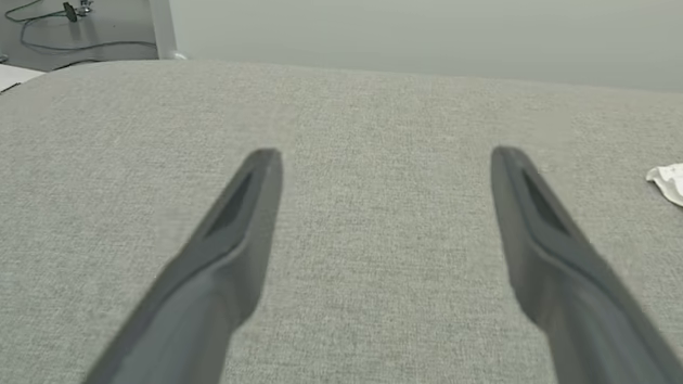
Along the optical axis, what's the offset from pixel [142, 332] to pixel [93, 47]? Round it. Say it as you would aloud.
One hundred twenty-four centimetres.
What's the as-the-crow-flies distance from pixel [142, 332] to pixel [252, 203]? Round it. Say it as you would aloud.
Three centimetres.
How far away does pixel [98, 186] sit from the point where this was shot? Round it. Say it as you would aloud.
Thirty-two centimetres.
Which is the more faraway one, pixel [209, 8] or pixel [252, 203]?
Pixel [209, 8].
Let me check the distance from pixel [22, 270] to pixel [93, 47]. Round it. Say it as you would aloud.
One hundred twenty-one centimetres.
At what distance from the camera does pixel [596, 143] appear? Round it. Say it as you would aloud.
Thirty-five centimetres.
